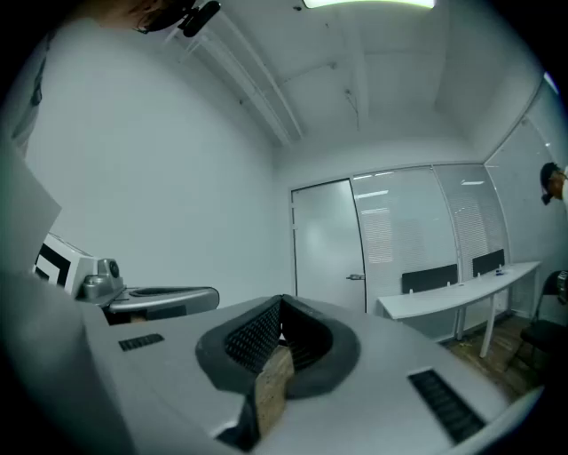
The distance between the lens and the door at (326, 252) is 164.0 centimetres.
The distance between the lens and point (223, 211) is 115.0 centimetres.
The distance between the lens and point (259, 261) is 150.2 centimetres.
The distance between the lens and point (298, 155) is 212.6 centimetres.
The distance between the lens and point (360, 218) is 152.2 centimetres.
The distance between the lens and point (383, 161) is 149.8 centimetres.
